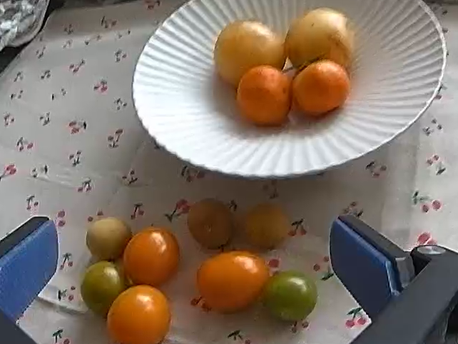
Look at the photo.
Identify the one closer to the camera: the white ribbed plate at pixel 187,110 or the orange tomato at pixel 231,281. The orange tomato.
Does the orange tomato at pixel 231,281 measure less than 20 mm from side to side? No.
